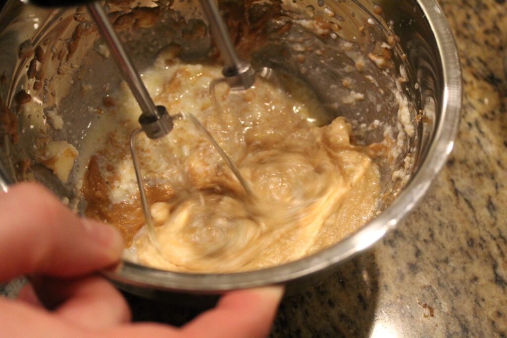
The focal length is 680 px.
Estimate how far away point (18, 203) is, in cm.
26.1
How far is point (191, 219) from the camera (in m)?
0.418
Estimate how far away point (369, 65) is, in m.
0.409
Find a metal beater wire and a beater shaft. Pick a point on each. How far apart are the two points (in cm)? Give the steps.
Metal beater wire: at (142, 191), depth ≈ 38.9 cm
Beater shaft: at (131, 76), depth ≈ 34.5 cm
Offset in the image plane ≈ 6.0 cm
Depth offset = 38.9 − 34.5 = 4.4 cm
Straight-line distance = √(offset in the image plane² + depth offset²) = √(6.0² + 4.4²) = 7.4 cm
